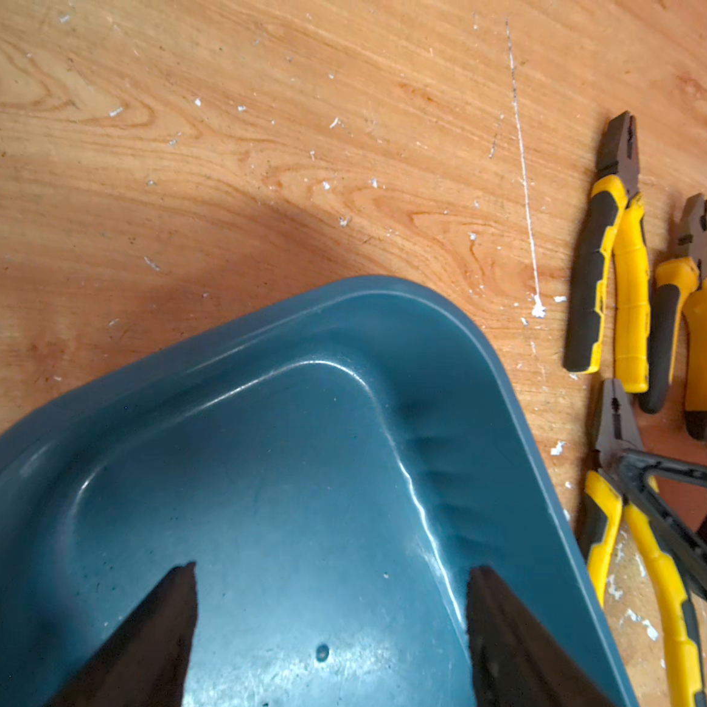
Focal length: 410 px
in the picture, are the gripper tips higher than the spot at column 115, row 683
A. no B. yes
B.
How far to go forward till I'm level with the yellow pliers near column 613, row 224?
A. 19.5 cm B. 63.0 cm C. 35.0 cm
A.
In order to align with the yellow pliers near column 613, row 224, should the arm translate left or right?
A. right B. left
A.
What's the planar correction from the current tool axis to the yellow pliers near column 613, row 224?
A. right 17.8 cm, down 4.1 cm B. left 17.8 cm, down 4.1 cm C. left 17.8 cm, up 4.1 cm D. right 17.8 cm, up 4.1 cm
D.
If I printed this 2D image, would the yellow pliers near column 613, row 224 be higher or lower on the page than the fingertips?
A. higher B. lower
A.
